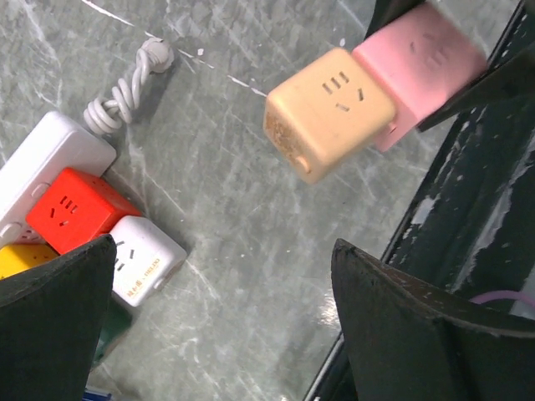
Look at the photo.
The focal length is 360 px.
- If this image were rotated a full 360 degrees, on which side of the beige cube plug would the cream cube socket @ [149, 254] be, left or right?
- left
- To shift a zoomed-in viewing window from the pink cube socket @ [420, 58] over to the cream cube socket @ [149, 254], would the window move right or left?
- left
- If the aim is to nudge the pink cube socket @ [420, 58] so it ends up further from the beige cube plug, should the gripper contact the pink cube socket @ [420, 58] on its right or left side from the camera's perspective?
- left
